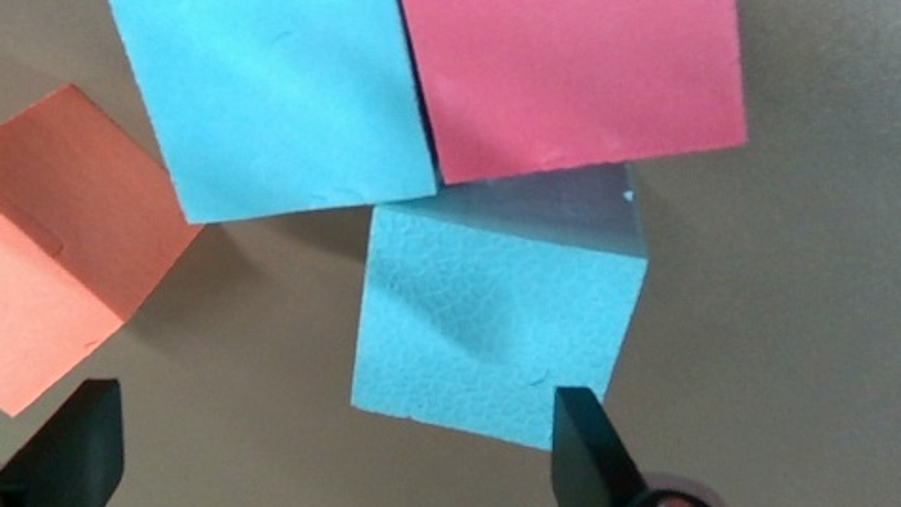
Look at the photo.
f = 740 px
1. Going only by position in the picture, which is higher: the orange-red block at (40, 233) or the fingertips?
The orange-red block at (40, 233) is higher in the picture.
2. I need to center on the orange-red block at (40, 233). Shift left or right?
Pretty sure it's left.
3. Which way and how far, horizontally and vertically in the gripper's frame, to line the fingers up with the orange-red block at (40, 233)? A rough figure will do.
You'd move 8 cm left and 4 cm up.
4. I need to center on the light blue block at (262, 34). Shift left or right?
Pretty sure it's left.
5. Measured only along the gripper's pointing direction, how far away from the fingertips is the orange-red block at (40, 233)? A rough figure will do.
Roughly 3 cm ahead of the tips.
